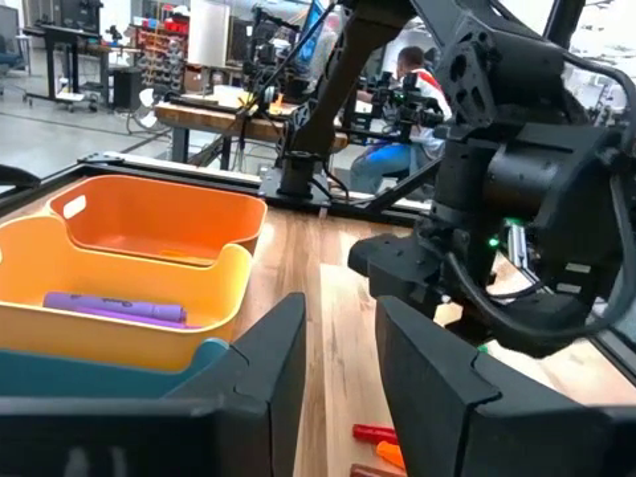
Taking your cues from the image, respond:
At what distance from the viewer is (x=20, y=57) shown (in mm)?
4080

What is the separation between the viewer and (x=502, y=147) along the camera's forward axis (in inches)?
11.40

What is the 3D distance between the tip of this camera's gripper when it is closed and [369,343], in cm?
33.8

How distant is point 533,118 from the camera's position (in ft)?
0.982

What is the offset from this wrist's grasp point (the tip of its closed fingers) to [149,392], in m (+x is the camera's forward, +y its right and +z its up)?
(0.159, -0.116, -0.078)

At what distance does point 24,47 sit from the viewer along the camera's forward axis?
412.0cm

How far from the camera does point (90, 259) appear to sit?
1.295 ft

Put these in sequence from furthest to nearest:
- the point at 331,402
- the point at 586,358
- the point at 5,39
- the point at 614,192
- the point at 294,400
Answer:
1. the point at 5,39
2. the point at 586,358
3. the point at 331,402
4. the point at 614,192
5. the point at 294,400

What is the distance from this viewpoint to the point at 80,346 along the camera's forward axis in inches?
10.45

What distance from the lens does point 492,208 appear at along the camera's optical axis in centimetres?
30.0

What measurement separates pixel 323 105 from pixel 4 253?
428 mm

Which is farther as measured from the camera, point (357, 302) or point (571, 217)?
point (357, 302)

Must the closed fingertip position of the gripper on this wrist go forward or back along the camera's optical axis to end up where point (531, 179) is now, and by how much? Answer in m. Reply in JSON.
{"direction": "forward", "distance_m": 0.157}

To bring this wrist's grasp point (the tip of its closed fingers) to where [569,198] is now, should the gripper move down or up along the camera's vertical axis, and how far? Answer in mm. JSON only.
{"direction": "up", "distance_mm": 43}

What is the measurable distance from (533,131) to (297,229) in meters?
0.457

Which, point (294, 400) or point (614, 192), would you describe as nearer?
point (294, 400)

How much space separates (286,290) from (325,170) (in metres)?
0.307

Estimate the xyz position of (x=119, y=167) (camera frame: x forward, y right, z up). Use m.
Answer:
(0.796, -0.372, 0.133)

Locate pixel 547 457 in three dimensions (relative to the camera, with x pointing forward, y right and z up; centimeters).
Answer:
(4.4, 2.3, -2.2)

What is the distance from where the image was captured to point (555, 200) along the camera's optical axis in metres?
0.249

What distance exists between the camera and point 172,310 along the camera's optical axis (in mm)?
373

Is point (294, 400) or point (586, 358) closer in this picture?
point (294, 400)

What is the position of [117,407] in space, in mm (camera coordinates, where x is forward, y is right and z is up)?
(34, -16, -14)

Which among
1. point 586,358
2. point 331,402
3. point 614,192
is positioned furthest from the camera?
point 586,358

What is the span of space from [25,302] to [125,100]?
4063mm

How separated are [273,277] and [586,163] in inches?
14.44

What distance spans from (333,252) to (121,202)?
297mm
